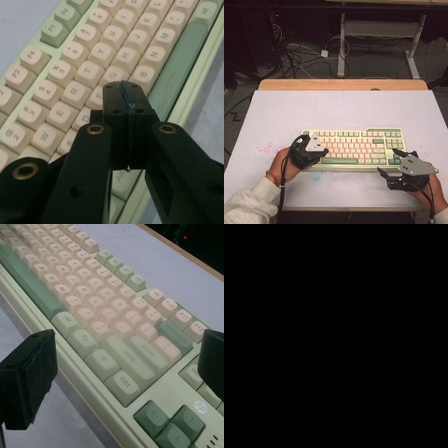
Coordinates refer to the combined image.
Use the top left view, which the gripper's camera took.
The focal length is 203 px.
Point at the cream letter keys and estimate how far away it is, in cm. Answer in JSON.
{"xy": [52, 84], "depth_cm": 14.6}
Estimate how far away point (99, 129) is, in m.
0.08
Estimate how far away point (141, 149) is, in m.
0.09
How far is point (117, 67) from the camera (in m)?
0.15
